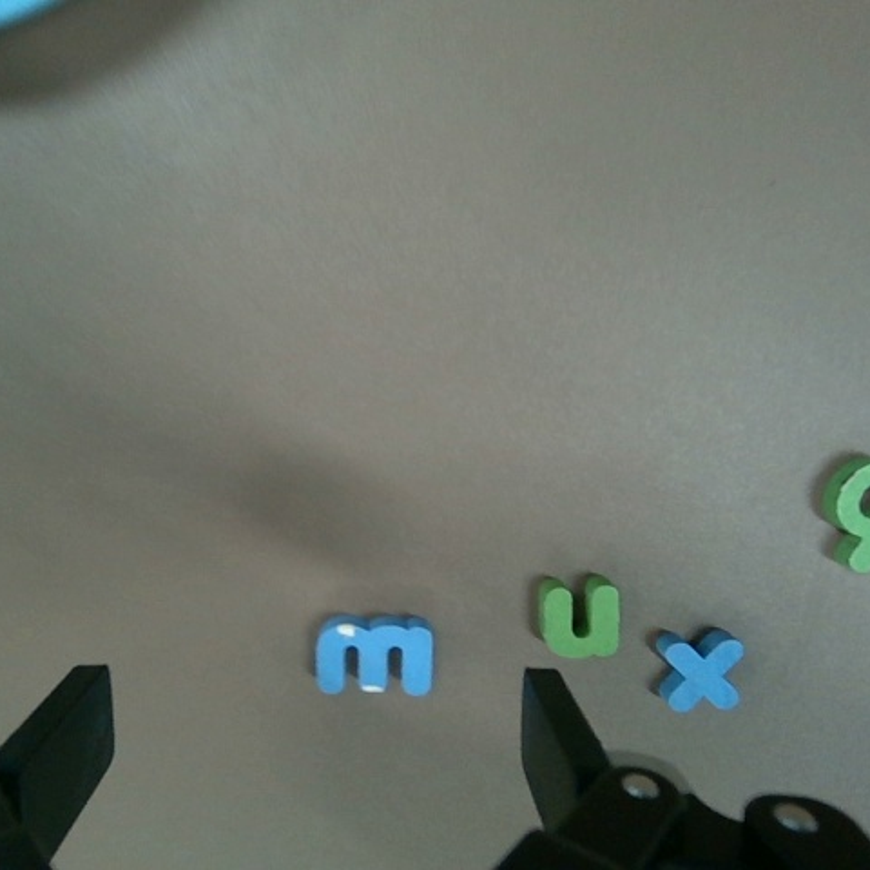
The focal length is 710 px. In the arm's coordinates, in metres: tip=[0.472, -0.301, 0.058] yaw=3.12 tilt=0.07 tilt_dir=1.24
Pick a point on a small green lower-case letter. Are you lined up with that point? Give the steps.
Small green lower-case letter: pixel (591, 635)
Where the gripper would land: (333, 605)
Gap right in the picture ≈ 0.081 m
Gap up in the picture ≈ -0.007 m
Picture right, in the arm's axes = (cos(yaw), sin(yaw)) = (cos(3.12), sin(3.12)) = (-1.000, 0.022)
Picture up, in the arm's axes = (-sin(yaw), cos(yaw)) = (-0.022, -1.000)
Move = gap right * picture right + gap up * picture up = 0.081 * (-1.000, 0.022) + (-0.007) * (-0.022, -1.000) = (-0.081, 0.009) m
Target = tip + move = (0.472, -0.301) + (-0.081, 0.009) = (0.391, -0.292) m
Distance to move = sqrt((-0.081)^2 + 0.009^2) = 0.081 m
Lined up (within 0.02 m)? 0.081 >= 0.02, so no
